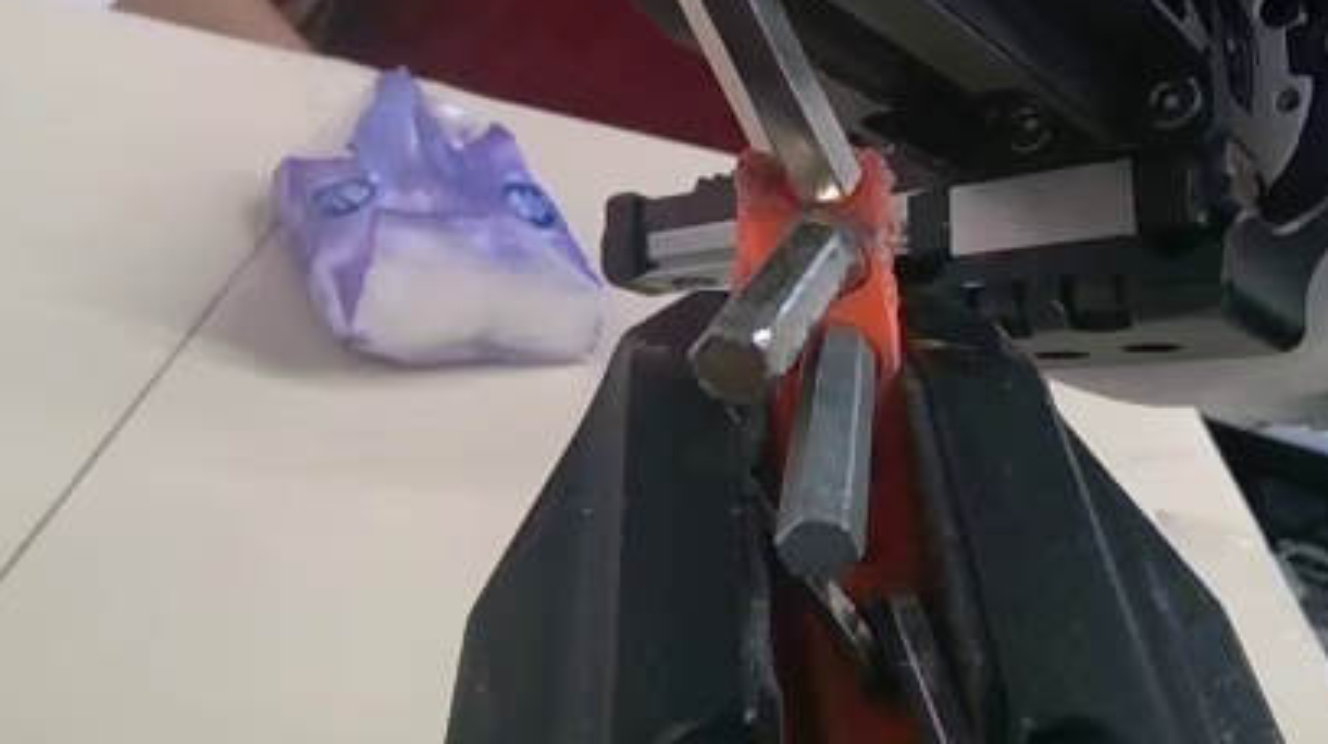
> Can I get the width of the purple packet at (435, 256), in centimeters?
8.8 centimeters
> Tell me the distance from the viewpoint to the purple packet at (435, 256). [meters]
0.425 meters
